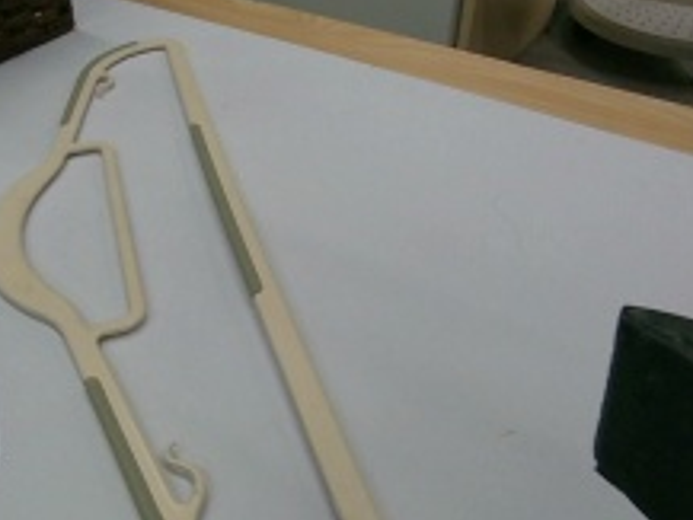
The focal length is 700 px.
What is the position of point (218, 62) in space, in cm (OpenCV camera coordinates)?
(-8.8, -13.5, 47.1)

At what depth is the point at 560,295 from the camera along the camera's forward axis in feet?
1.010

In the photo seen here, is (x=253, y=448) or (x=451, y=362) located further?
(x=451, y=362)

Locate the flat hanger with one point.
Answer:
(320, 403)

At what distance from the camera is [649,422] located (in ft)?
0.305

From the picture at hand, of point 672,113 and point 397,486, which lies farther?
point 672,113

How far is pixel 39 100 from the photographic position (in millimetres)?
425

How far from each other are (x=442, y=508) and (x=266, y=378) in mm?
79

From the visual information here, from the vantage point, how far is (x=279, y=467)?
0.233 metres

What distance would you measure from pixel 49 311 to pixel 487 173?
22.8cm

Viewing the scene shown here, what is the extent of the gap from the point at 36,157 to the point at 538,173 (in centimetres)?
27.1

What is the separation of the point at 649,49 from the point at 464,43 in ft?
1.626

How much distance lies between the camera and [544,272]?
1.043 ft

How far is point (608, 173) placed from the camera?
1.243 feet

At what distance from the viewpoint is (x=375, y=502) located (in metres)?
0.226

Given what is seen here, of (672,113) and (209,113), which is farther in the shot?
(672,113)

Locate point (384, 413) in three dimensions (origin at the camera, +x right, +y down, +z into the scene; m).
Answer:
(0.013, 0.055, 0.254)

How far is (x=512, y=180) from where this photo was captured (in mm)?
371
